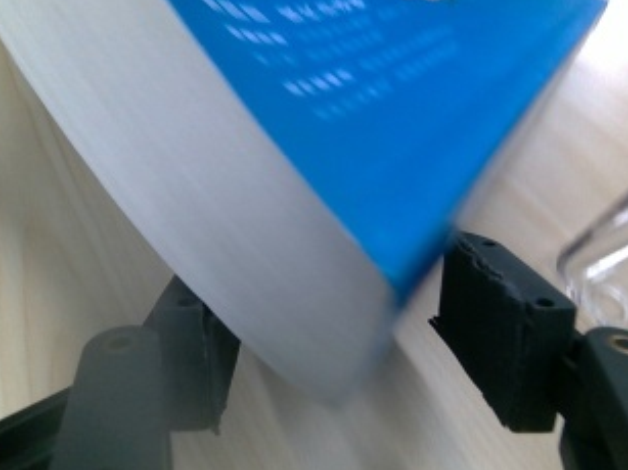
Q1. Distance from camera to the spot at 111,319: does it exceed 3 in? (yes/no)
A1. yes

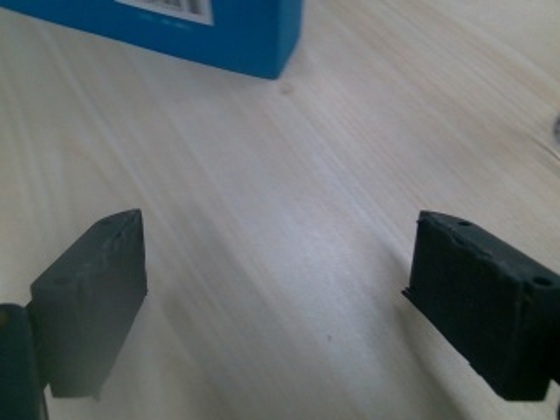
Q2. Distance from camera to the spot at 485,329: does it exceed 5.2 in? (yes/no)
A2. no

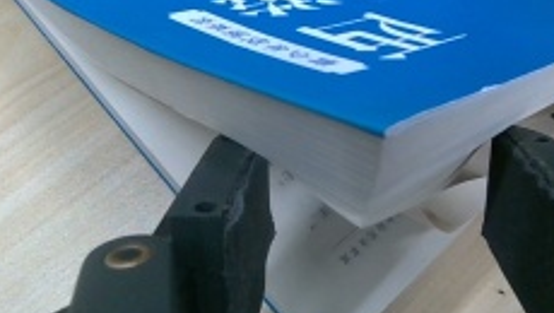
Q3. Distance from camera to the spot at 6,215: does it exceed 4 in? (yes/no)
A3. yes

